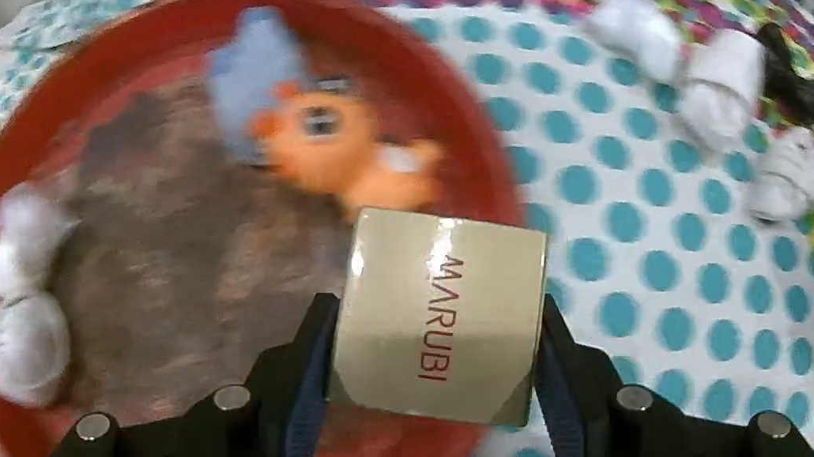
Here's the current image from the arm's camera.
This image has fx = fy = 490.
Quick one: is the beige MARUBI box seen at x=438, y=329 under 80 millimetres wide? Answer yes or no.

Yes.

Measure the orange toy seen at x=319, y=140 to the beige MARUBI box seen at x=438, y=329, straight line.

116 millimetres.

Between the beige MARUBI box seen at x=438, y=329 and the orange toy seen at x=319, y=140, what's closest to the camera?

The beige MARUBI box.

